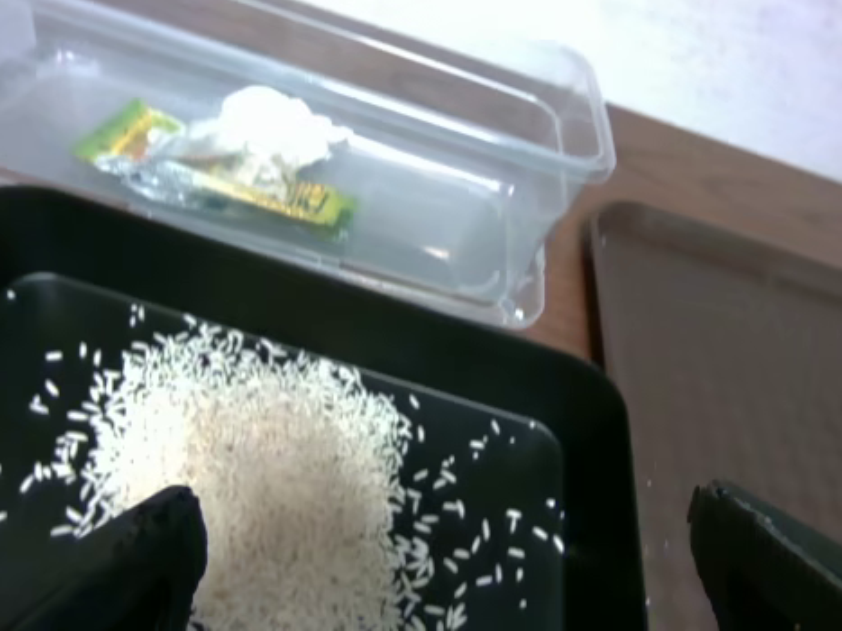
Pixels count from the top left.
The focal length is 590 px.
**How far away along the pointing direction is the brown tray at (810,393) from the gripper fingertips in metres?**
0.220 metres.

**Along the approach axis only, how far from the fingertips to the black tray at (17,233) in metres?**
0.153 metres.

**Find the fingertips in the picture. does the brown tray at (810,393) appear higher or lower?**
Higher.

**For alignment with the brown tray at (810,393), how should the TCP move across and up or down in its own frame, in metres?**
Right: 0.220 metres / down: 0.128 metres.

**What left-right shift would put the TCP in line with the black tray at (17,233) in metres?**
Left: 0.173 metres.

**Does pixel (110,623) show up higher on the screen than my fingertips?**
No.

